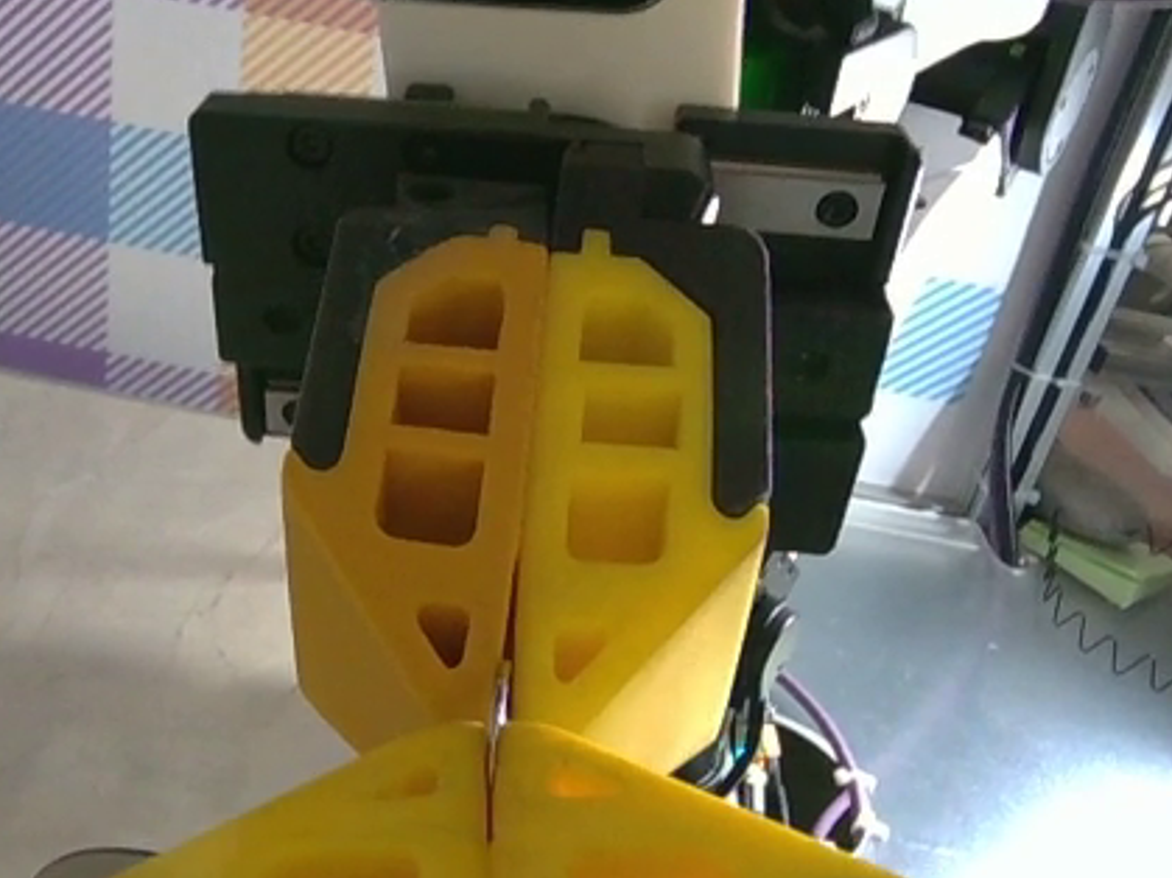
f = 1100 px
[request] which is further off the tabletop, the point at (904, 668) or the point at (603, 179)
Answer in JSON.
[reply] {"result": "point at (603, 179)"}
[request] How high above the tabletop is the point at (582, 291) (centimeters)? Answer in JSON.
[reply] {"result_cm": 33.8}
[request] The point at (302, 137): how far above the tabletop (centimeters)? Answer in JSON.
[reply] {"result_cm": 34.2}
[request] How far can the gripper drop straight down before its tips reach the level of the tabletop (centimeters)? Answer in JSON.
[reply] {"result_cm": 31.2}
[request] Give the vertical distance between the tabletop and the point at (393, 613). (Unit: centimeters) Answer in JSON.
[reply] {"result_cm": 31.7}
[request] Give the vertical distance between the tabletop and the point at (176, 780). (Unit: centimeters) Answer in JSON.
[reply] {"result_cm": 0.0}
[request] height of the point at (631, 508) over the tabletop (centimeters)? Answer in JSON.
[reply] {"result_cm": 32.3}
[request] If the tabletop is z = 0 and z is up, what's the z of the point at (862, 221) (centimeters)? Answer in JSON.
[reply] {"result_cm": 34.1}
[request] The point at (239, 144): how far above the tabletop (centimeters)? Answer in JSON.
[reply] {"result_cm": 34.0}
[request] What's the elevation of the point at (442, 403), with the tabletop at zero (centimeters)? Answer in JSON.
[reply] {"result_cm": 32.7}
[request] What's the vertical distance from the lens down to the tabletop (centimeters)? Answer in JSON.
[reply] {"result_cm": 38.4}
